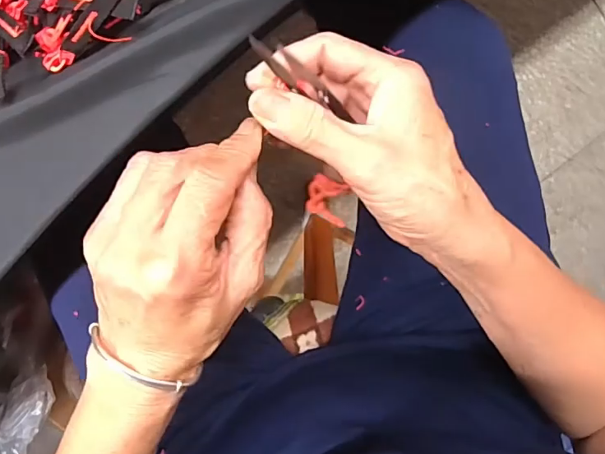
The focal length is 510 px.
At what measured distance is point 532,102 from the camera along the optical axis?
0.992 m

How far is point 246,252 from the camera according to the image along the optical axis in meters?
0.232

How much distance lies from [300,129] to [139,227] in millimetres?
82

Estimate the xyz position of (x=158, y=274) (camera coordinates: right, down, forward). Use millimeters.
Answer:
(-55, 18, 189)

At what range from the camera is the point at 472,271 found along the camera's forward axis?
0.817 ft

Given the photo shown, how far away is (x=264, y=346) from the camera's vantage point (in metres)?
0.421

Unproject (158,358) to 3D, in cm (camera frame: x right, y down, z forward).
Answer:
(-6.7, 6.1, 22.3)

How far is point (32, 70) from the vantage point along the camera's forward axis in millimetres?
249

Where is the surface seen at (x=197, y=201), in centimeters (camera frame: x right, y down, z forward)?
(-4.2, -1.1, 20.1)

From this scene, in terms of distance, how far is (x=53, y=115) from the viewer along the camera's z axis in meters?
0.250

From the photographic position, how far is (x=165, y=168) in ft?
0.680

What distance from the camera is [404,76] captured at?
227 mm

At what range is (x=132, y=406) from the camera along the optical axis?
23.4 cm
